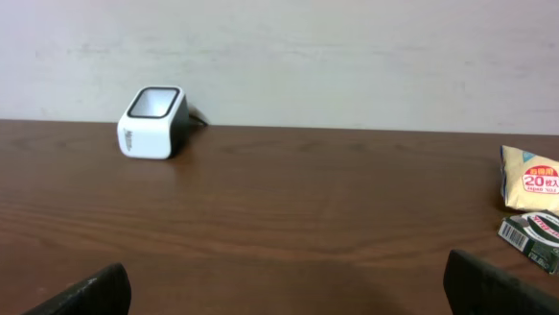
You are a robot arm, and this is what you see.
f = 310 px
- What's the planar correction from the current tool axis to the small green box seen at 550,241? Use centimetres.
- 27 centimetres to the right and 12 centimetres down.
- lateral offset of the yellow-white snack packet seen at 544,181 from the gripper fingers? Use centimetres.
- 32 centimetres to the right.
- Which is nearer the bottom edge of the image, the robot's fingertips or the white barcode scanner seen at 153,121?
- The robot's fingertips.
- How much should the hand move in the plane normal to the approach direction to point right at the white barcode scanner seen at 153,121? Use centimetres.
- 20 centimetres to the left and 6 centimetres down.
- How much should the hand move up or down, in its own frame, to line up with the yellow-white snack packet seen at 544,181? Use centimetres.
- 9 centimetres down.
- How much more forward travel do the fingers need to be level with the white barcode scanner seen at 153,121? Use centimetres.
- Around 40 centimetres.
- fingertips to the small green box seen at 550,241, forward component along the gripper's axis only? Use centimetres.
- Around 18 centimetres.
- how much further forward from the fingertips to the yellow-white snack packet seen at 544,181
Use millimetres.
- Around 261 millimetres.
